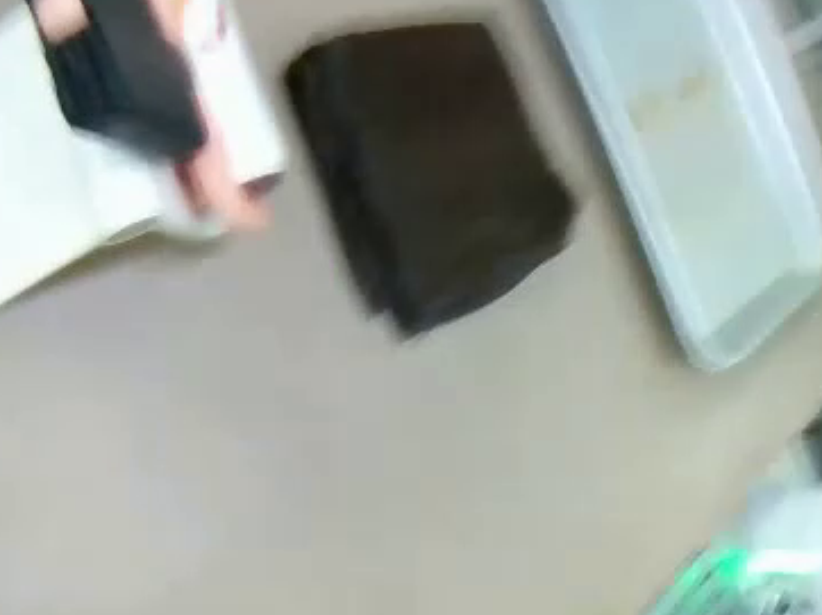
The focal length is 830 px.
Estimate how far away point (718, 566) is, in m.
0.873
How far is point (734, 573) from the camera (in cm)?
87.7
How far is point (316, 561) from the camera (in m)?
0.392
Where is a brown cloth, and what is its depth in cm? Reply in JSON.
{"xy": [450, 207], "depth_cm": 47.1}
